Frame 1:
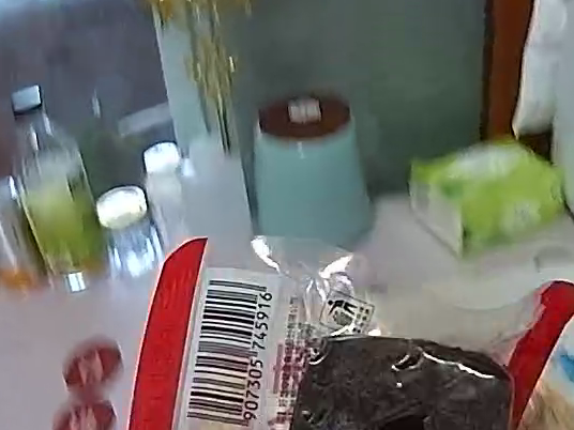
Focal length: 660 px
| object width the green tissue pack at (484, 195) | 0.11 metres. |
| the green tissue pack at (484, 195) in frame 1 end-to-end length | 0.15 metres. |
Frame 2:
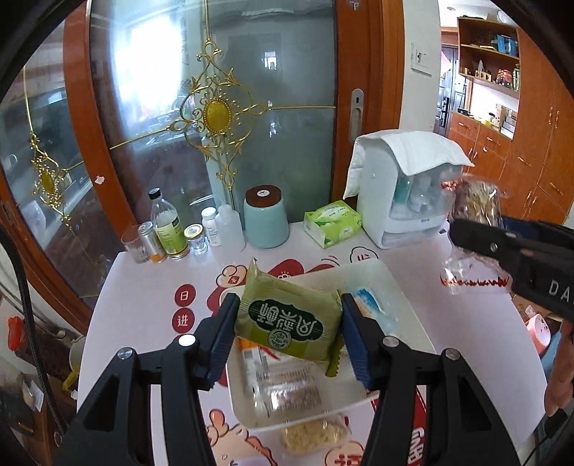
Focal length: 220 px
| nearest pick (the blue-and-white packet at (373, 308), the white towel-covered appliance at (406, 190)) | The blue-and-white packet. |
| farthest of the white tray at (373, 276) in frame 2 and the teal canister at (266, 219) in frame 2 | The teal canister. |
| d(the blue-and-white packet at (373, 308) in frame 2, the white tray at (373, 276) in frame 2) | 0.08 metres. |
